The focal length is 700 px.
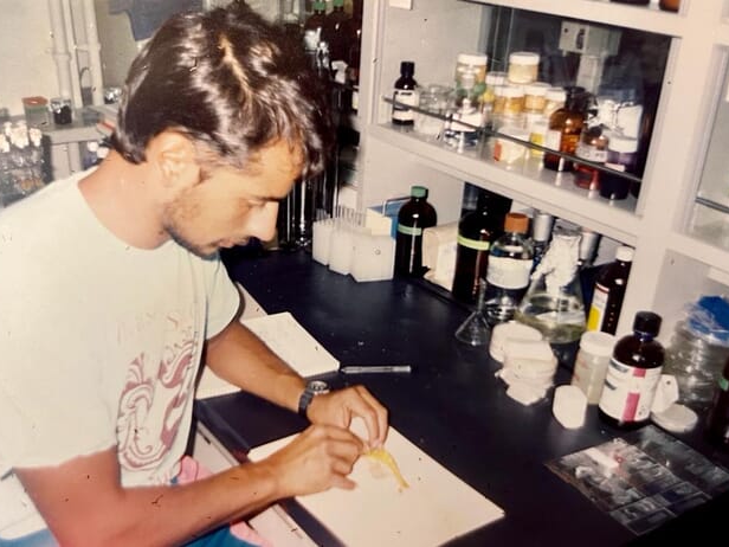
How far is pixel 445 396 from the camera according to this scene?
1.24 m

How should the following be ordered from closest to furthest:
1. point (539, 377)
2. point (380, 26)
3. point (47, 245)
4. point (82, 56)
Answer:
1. point (47, 245)
2. point (539, 377)
3. point (380, 26)
4. point (82, 56)

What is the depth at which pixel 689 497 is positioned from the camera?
1.03 meters

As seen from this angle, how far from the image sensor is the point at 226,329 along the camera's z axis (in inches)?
51.1

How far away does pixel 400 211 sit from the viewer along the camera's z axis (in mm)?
1731

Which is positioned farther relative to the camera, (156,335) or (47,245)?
(156,335)

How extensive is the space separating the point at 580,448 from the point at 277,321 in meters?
0.64

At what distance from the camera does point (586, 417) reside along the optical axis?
47.9 inches

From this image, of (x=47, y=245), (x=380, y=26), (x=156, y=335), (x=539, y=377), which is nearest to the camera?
(x=47, y=245)

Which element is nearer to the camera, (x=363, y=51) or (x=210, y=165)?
(x=210, y=165)

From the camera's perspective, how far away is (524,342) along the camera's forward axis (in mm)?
1300

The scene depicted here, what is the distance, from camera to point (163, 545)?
0.94 meters

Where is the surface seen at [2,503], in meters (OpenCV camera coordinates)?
(-0.50, 0.32, 0.97)

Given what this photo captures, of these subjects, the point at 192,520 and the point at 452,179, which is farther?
the point at 452,179

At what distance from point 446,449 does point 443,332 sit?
0.39m

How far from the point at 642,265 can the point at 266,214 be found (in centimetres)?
63

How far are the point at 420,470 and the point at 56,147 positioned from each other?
1612mm

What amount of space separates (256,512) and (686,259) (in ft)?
2.67

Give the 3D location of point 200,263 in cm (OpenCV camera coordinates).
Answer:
(-27, -2, 117)

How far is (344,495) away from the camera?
1.00 metres

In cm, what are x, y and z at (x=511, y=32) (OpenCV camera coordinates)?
(35, -58, 169)

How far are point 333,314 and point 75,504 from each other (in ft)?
2.40

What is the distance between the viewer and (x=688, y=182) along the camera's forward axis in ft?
3.54
